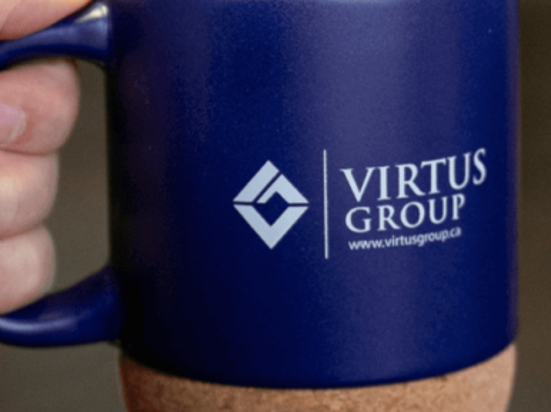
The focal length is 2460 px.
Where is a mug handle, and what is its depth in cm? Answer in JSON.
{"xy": [94, 290], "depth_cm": 48.9}
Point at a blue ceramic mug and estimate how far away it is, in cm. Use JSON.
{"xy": [294, 154], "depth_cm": 46.2}
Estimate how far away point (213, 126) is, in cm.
46.7
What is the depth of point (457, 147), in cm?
47.3
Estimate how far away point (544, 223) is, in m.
0.615
